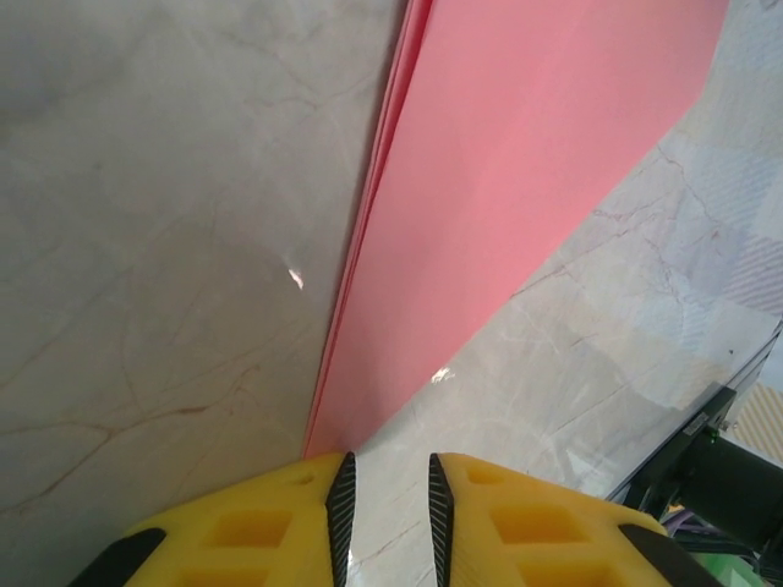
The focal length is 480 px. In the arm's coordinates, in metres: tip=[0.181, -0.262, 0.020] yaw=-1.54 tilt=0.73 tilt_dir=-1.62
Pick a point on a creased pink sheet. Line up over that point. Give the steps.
Creased pink sheet: at (523, 107)
Where the gripper would land: (365, 456)
Gap right in the picture ≈ 0.038 m
Gap up in the picture ≈ 0.064 m
Picture right, in the arm's axes = (cos(yaw), sin(yaw)) = (cos(-1.54), sin(-1.54)) = (0.031, -1.000)
Picture up, in the arm's axes = (-sin(yaw), cos(yaw)) = (1.000, 0.031)
Move = gap right · picture right + gap up · picture up = 0.038 · (0.031, -1.000) + 0.064 · (1.000, 0.031) = (0.065, -0.036) m
Goal = tip + move = (0.181, -0.262) + (0.065, -0.036) = (0.246, -0.298) m
Distance to move = √(0.065² + (-0.036)²) = 0.074 m
Lined up to begin with (within 0.02 m)? 0.074 ≥ 0.02, so no
